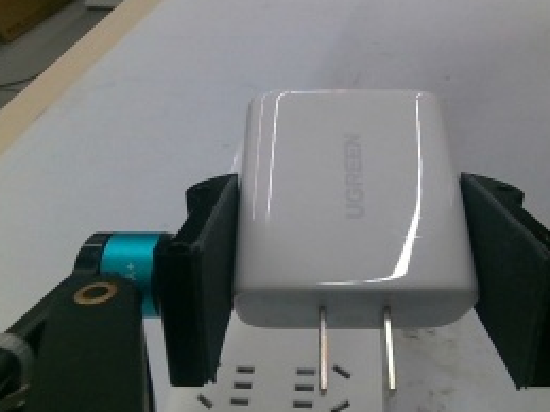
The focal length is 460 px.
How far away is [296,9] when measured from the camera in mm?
459

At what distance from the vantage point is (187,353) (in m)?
0.081

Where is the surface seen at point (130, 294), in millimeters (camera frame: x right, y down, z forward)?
(-21, 13, 71)

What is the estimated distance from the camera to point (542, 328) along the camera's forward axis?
6.8 cm

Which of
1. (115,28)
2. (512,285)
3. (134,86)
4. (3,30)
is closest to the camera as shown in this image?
(512,285)

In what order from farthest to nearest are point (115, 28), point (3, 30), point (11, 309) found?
point (3, 30) > point (115, 28) > point (11, 309)

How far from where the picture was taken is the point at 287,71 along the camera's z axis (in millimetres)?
387

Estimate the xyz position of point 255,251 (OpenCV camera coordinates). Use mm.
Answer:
(-4, 9, 92)

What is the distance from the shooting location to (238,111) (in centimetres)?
36.2

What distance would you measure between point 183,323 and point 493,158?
25.4 centimetres

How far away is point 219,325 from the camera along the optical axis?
0.088 metres

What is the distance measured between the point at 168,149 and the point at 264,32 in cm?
16.9

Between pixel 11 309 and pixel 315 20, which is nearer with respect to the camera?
pixel 11 309

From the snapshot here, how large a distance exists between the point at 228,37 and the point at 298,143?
377 mm

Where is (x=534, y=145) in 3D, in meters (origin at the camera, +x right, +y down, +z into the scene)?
(0.162, -0.038, 0.277)

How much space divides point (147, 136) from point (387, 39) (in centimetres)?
21.6

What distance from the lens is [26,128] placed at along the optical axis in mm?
429

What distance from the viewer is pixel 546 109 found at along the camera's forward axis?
0.971ft

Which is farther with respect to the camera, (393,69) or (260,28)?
(260,28)

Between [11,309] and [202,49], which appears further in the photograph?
[202,49]

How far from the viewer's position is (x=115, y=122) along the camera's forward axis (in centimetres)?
38.7

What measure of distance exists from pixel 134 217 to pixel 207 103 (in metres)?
0.121

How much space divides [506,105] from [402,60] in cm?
9.5
